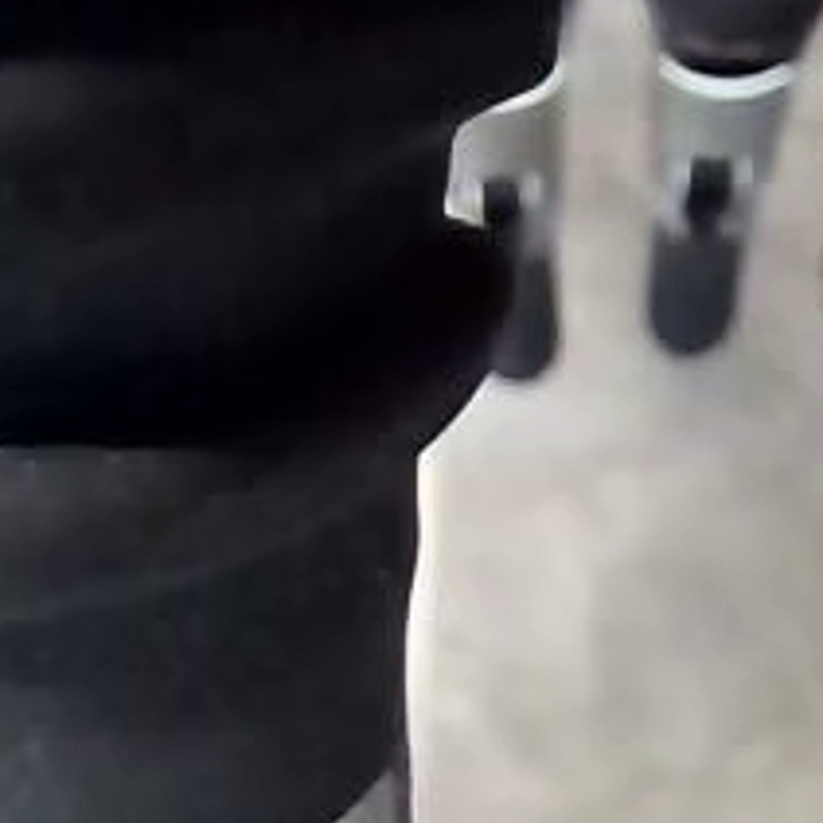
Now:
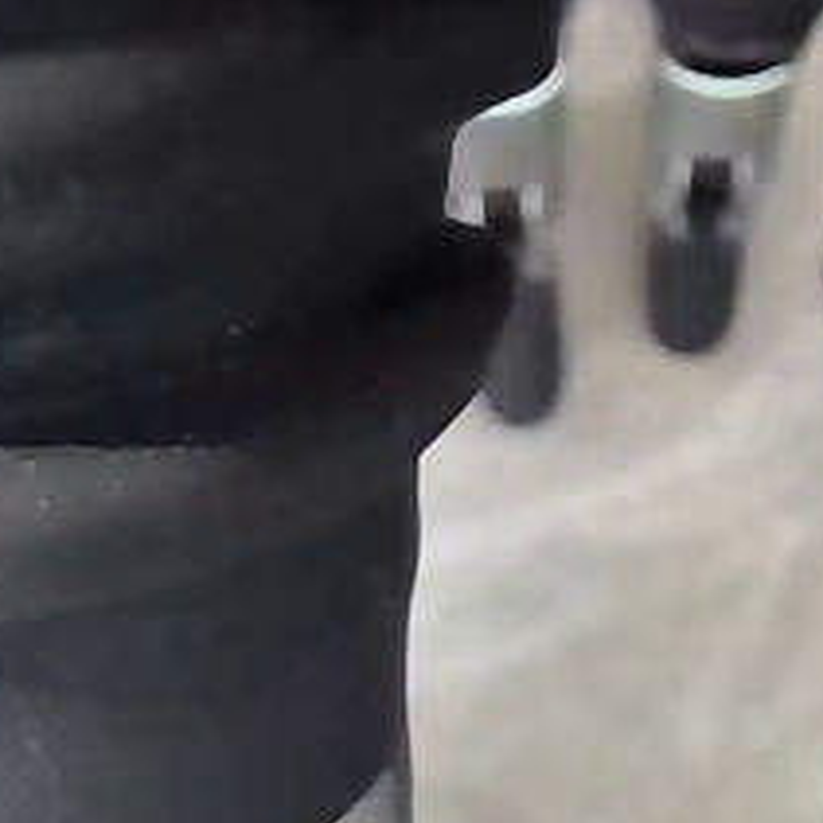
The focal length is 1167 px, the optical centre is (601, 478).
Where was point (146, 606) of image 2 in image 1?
on the gripper
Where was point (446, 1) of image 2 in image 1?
on the gripper
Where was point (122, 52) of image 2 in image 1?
on the gripper
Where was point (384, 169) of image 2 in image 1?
on the gripper
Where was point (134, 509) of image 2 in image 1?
on the gripper
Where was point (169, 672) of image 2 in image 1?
on the gripper
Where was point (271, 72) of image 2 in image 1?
on the gripper
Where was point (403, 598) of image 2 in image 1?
on the gripper
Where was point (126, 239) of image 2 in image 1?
on the gripper
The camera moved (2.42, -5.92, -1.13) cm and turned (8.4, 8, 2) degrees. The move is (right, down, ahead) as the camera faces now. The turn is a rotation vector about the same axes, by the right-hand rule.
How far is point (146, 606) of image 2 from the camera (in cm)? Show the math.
Match in image 1: it moves with the camera, so can't triangulate
Depth by eye ≈ 6.4 cm
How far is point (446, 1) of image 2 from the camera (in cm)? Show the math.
Match in image 1: it moves with the camera, so can't triangulate
Depth by eye ≈ 5.8 cm
